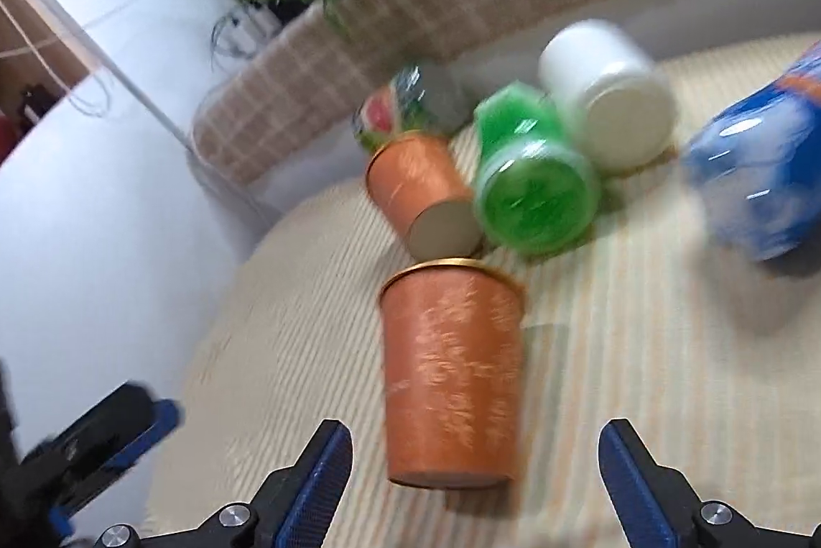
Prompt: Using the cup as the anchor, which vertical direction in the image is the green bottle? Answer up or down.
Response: Up

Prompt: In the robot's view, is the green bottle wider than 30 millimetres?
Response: Yes

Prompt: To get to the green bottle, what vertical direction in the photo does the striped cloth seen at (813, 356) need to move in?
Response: Up

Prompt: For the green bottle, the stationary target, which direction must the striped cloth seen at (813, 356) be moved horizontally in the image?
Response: Left

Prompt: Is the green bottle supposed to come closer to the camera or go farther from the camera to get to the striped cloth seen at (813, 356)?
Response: Closer

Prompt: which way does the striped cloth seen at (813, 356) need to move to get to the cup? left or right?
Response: Left

